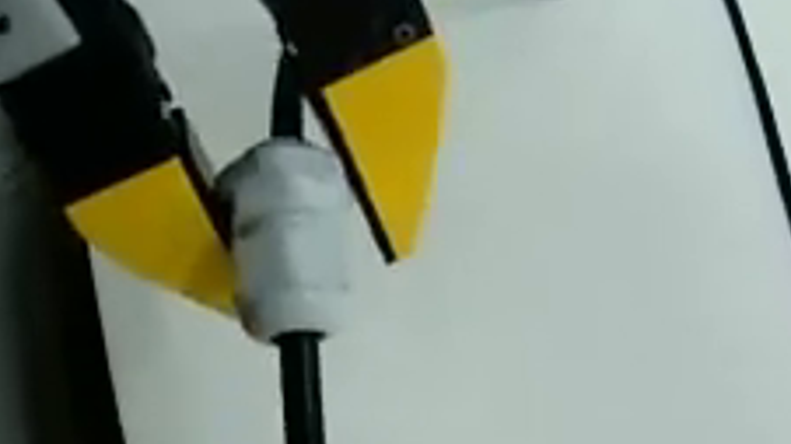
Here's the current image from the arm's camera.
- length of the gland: 32 mm
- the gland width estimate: 19 mm
